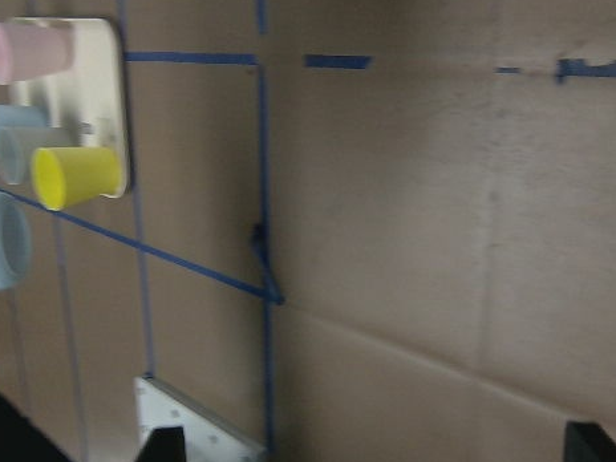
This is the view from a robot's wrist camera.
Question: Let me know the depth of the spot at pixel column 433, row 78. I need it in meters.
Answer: 0.443

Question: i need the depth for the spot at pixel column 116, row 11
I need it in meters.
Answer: 0.710

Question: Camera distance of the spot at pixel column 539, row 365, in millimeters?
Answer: 442

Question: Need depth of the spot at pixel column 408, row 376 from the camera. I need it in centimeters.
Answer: 53.5

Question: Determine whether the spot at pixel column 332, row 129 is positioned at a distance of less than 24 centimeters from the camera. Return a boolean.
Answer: false

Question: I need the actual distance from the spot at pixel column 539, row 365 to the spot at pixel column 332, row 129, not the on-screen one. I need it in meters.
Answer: 0.250

